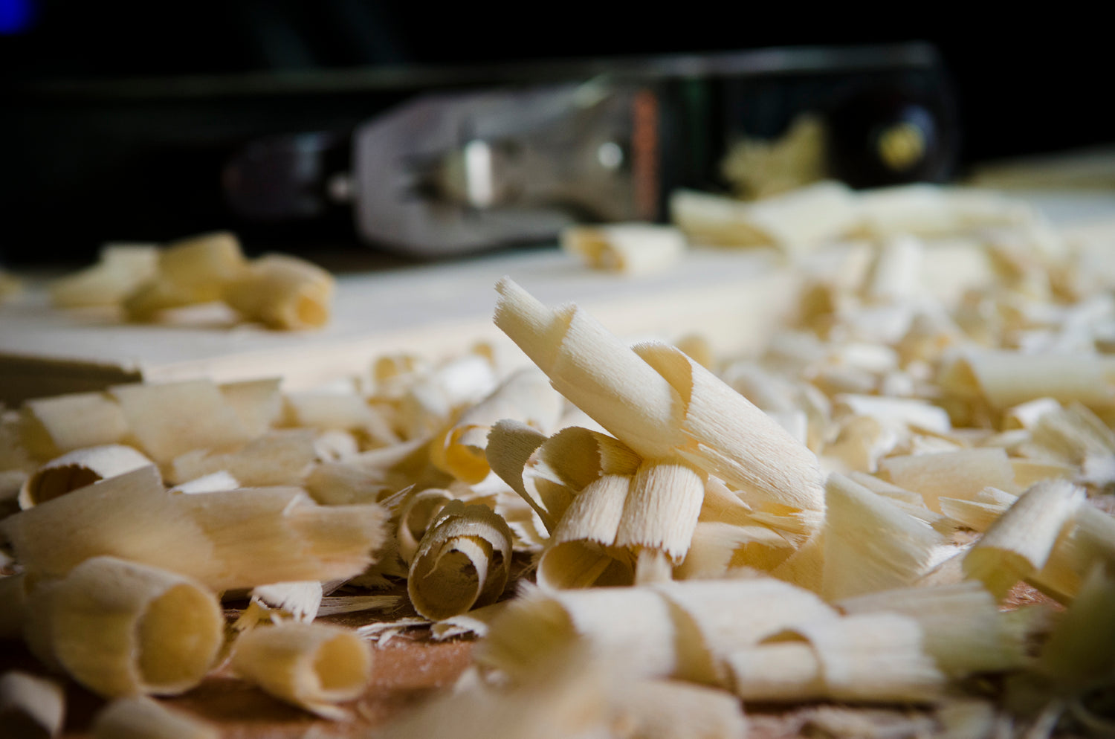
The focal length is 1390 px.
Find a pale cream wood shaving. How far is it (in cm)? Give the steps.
Pixel: (840, 662)
Opposite edges: (728, 667), (931, 660)
Size in the image = √((931 - 728)² + (667 - 660)²) = 203 px
Actual size ≈ 3.2 cm
Distance from the camera = focal length × actual size / size in the image = 1390 × 3.2 / 203 = 21.9 cm
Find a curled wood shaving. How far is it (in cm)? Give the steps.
Pixel: (127, 627)
Opposite edges: (27, 611), (223, 640)
Size in the image = √((223 - 27)² + (640 - 611)²) = 198 px
Actual size ≈ 3.3 cm
Distance from the camera = focal length × actual size / size in the image = 1390 × 3.3 / 198 = 23.2 cm
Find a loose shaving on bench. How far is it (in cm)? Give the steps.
Pixel: (660, 401)
Opposite edges: (497, 308), (823, 495)
Size in the image = √((823 - 497)² + (495 - 308)²) = 376 px
Actual size ≈ 6.9 cm
Distance from the camera = focal length × actual size / size in the image = 1390 × 6.9 / 376 = 25.5 cm
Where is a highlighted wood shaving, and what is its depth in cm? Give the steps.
Pixel: (305, 665)
Opposite edges: (232, 650), (368, 676)
Size in the image = √((368 - 232)² + (676 - 650)²) = 138 px
Actual size ≈ 2.3 cm
Distance from the camera = focal length × actual size / size in the image = 1390 × 2.3 / 138 = 23.2 cm
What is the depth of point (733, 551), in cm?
25.0
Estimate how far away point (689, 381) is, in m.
0.260
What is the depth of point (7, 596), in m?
0.245
